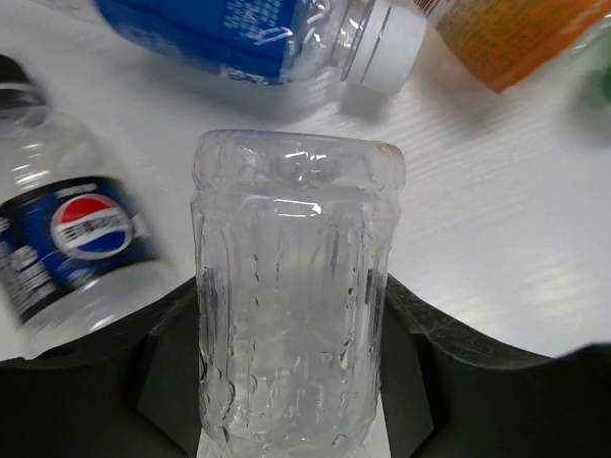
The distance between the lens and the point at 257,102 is nineteen centimetres.
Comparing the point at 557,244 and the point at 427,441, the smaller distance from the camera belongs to the point at 427,441.
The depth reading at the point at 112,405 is seven centimetres.
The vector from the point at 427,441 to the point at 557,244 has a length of fifteen centimetres.
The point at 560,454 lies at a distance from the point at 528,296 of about seventeen centimetres.
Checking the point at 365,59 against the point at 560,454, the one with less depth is the point at 560,454.
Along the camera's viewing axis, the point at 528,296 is nineteen centimetres out.
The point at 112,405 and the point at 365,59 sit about thirteen centimetres from each other.
